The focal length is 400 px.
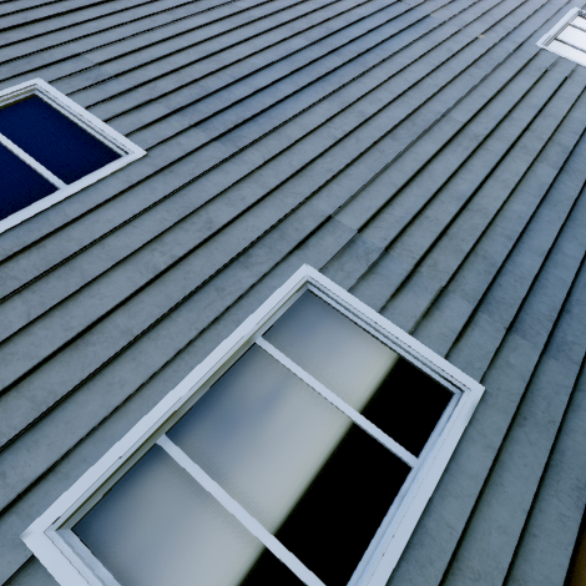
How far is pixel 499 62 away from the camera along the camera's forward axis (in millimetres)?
4633

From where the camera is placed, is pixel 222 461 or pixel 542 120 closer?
pixel 222 461

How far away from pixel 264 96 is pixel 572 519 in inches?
156

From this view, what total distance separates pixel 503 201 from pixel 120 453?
10.9ft

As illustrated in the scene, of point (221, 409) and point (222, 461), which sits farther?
point (221, 409)

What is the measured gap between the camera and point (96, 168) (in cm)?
320

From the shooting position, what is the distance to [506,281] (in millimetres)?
2821

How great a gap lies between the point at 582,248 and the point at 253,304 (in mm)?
2681

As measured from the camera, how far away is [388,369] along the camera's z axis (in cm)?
245

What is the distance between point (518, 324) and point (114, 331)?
8.48ft

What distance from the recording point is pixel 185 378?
2.28m

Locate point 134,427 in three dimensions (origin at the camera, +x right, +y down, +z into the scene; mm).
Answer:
(-798, 679, 2133)

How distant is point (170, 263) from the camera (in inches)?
106

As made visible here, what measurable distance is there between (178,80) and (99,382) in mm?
2954

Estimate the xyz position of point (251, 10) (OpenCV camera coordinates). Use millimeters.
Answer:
(-486, -3412, 4776)

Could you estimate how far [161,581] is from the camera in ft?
6.07

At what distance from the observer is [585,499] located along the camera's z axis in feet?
6.71

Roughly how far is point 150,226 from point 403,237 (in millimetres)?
1837

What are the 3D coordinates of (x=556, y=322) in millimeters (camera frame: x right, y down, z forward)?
(1860, 205, 2660)

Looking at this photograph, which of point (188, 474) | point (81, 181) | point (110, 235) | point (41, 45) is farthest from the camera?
point (41, 45)

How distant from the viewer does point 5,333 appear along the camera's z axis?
2.36 metres

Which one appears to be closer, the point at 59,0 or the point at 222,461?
the point at 222,461

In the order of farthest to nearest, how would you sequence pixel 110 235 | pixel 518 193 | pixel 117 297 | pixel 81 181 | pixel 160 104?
pixel 160 104 > pixel 518 193 > pixel 81 181 > pixel 110 235 > pixel 117 297
